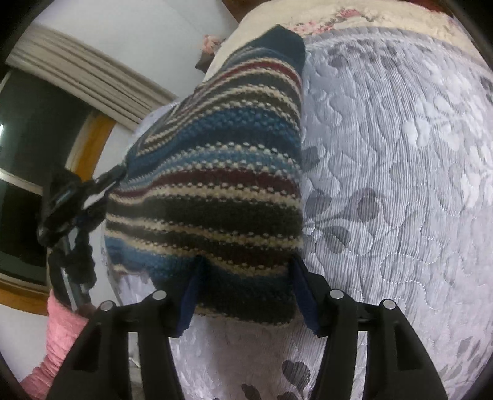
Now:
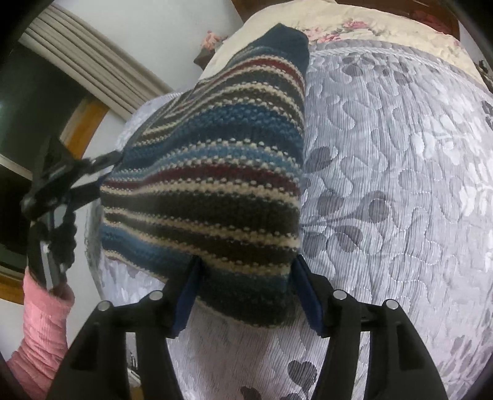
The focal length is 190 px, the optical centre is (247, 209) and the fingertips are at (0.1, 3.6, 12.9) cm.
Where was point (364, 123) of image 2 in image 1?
[351, 117]
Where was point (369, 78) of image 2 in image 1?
[355, 68]
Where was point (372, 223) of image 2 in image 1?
[361, 222]
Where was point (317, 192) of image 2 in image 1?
[305, 194]
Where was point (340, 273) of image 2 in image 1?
[329, 275]
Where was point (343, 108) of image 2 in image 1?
[330, 104]
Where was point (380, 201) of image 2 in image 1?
[369, 198]
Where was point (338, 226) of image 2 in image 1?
[326, 228]
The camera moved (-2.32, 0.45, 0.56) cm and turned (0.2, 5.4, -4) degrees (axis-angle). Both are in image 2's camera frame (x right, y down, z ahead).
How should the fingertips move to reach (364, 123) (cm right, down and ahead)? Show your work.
Match in image 1: (351, 117)
Lens distortion: too large to triangulate
Depth by eye ≈ 13.4 cm
Right of the camera ≈ 10.6 cm
Down from the camera ≈ -7.8 cm
Offset = (right, down, depth) - fingertips = (10.6, -7.8, 13.4) - (0.1, 3.6, 12.9) = (10.5, -11.4, 0.5) cm
Between the fingers? no
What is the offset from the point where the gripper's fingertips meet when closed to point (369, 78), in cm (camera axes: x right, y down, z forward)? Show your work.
Match in image 1: (355, 68)
Lens distortion: too large to triangulate
Depth by eye ≈ 13.4 cm
Right of the camera ≈ 13.1 cm
Down from the camera ≈ -14.1 cm
Offset = (right, down, depth) - fingertips = (13.1, -14.1, 13.4) - (0.1, 3.6, 12.9) = (13.0, -17.7, 0.5) cm
Between the fingers? no
